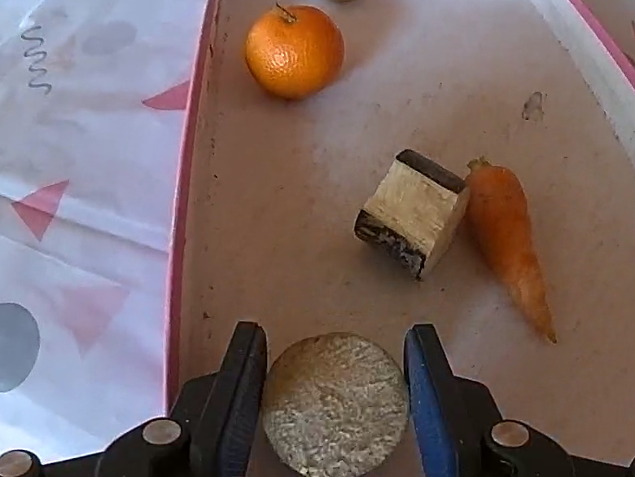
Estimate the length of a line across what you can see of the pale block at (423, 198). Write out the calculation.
Real size ≈ 3.0 cm
Opposite edges: (388, 253), (444, 168)
Size in the image = sqrt((444 - 388)^2 + (253 - 168)^2) = 102 px
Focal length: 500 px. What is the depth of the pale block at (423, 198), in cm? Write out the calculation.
Depth = focal length * real size / size in the image = 500 * 3.0 / 102 = 14.7 cm
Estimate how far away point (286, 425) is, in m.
0.107
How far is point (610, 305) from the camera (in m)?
0.158
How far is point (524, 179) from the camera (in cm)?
18.9
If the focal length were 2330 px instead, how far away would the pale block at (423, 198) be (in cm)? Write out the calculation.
Depth = focal length * real size / size in the image = 2330 * 3.0 / 102 = 68.5 cm
